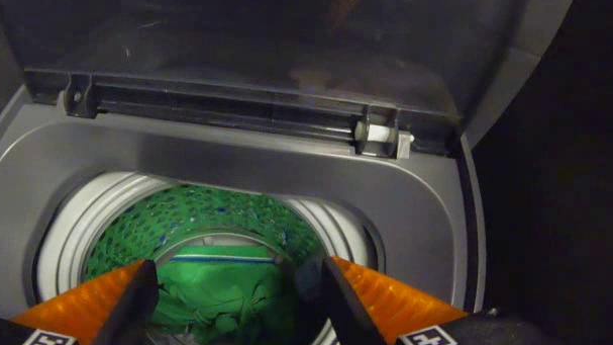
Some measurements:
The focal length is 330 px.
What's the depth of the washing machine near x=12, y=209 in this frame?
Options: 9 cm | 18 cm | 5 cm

18 cm

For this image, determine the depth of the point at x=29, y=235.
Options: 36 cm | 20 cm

20 cm

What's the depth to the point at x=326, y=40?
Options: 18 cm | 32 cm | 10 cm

18 cm

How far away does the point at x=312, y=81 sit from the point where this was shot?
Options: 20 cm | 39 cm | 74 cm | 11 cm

20 cm

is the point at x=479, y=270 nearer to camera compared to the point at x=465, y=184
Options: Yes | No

Yes

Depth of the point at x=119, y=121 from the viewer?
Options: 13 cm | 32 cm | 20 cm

20 cm

